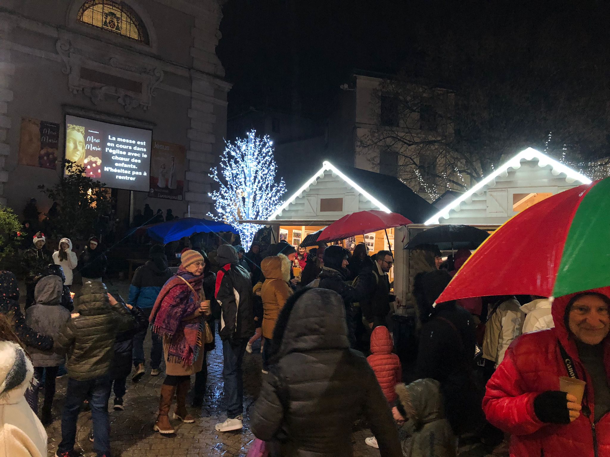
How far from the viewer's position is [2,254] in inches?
482

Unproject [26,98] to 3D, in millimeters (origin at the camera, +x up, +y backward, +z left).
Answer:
(5458, -18438, 11697)

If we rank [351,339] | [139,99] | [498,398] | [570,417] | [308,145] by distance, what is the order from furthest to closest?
1. [308,145]
2. [139,99]
3. [351,339]
4. [498,398]
5. [570,417]

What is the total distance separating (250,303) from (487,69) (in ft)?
56.6

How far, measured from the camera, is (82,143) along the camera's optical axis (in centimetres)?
1970

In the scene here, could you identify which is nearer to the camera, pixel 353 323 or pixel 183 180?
pixel 353 323

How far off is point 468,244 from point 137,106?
1816 centimetres

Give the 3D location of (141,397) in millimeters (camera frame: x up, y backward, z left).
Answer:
(-2258, -5867, 2182)

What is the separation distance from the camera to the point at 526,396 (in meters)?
2.08

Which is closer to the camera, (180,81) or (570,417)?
(570,417)

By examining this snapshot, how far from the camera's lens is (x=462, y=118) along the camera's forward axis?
64.4 feet

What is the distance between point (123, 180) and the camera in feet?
68.5

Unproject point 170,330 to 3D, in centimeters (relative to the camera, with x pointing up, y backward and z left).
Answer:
(-109, -466, 143)

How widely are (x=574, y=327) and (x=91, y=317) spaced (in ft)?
12.6

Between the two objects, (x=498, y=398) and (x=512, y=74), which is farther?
(x=512, y=74)

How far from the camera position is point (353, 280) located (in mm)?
7195

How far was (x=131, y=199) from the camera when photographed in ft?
71.9

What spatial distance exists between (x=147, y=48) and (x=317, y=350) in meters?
23.4

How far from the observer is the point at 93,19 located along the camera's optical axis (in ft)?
66.4

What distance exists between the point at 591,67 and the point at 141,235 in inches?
767

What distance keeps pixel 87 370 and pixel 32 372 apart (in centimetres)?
178

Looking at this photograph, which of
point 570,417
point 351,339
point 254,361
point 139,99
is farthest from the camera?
point 139,99

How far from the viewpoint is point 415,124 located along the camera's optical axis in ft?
85.5
